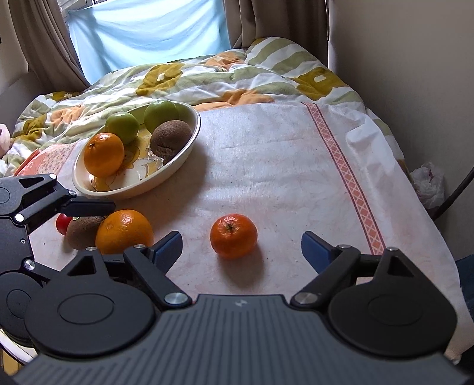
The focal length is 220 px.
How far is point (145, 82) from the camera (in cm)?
91.7
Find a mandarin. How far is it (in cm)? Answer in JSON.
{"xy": [234, 235], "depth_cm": 16.9}
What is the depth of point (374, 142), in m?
0.228
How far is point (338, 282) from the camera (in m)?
0.065
